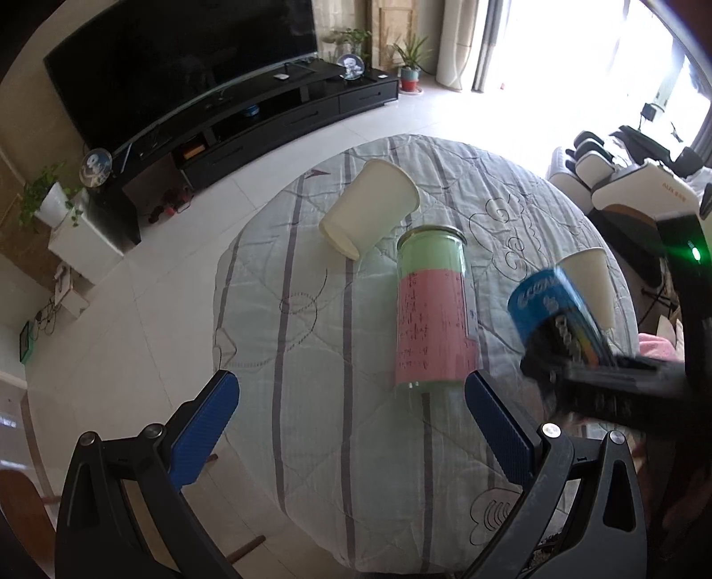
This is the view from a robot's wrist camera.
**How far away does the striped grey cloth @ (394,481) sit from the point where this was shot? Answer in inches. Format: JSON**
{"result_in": 7.5}

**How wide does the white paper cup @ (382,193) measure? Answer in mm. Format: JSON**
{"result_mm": 60}

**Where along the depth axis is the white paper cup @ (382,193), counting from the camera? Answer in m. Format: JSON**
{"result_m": 0.246}

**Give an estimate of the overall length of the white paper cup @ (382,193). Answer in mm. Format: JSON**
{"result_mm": 103}

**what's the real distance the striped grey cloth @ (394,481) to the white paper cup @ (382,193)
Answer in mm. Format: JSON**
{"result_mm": 258}

